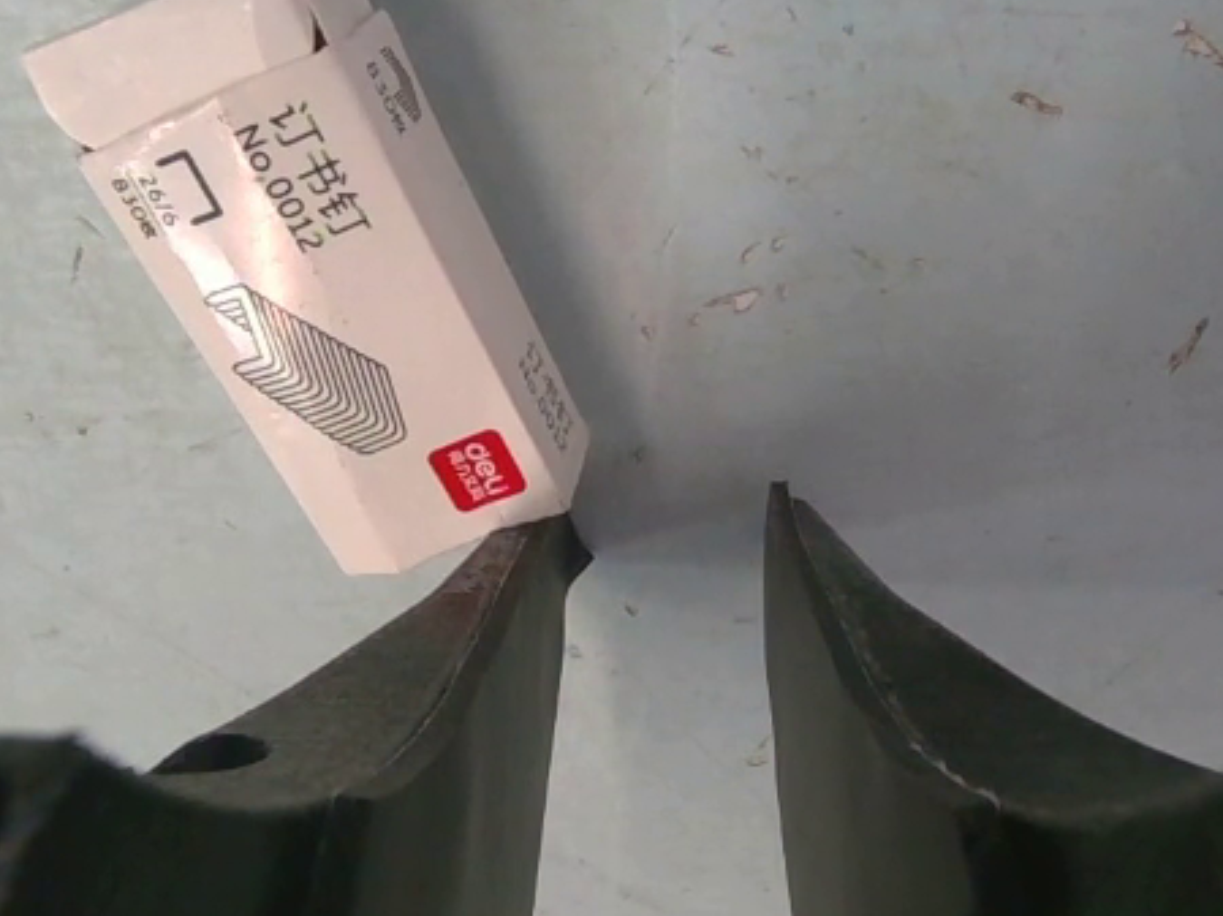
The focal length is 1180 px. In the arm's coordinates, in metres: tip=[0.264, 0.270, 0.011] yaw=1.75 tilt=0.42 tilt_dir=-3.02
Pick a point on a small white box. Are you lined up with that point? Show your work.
Small white box: pixel (267, 164)
Going straight down, the gripper lands at: (660, 507)
Error right in the picture ≈ -0.037 m
Error up in the picture ≈ 0.051 m
Picture right, in the arm's axes = (cos(yaw), sin(yaw)) = (cos(1.75), sin(1.75)) = (-0.178, 0.984)
Picture up, in the arm's axes = (-sin(yaw), cos(yaw)) = (-0.984, -0.178)
Move = error right * picture right + error up * picture up = -0.037 * (-0.178, 0.984) + 0.051 * (-0.984, -0.178) = (-0.044, -0.045) m
New position = tip + move = (0.264, 0.270) + (-0.044, -0.045) = (0.220, 0.225) m
Distance to move = sqrt((-0.044)^2 + (-0.045)^2) = 0.063 m
Lined up (within 0.02 m)? 0.063 >= 0.02, so no
